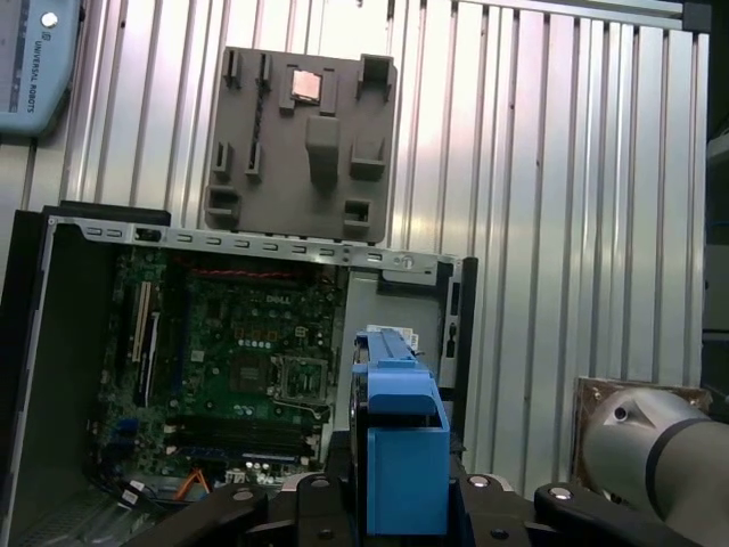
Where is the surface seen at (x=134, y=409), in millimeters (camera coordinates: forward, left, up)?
(481, 243, -140)

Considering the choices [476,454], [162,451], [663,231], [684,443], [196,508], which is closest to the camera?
[196,508]

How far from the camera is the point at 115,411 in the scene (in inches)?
18.89

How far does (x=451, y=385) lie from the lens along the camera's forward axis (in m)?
0.357

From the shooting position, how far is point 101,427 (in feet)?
1.555

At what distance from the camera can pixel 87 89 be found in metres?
0.525

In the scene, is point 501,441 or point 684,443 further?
point 501,441

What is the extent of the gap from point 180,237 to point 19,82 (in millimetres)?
326

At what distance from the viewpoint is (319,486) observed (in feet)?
0.366

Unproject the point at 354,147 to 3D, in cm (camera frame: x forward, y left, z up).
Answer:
(49.6, 0.8, 14.4)

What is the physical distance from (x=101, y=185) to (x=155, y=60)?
161mm

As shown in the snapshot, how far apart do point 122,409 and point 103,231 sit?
231 mm

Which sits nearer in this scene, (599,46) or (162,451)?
(162,451)

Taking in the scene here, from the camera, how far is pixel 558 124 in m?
0.562

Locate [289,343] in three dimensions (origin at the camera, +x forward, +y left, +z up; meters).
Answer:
(0.497, 0.079, -0.071)

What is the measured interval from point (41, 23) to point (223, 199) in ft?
0.906

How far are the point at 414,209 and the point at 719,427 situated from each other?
0.373 m

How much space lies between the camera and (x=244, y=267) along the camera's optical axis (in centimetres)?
35.7

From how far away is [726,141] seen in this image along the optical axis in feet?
3.959

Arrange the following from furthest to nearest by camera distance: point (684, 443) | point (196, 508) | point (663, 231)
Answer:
point (663, 231) → point (684, 443) → point (196, 508)

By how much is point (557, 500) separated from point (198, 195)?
1.649 feet

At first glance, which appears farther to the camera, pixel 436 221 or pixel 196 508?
pixel 436 221

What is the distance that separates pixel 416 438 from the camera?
115 mm
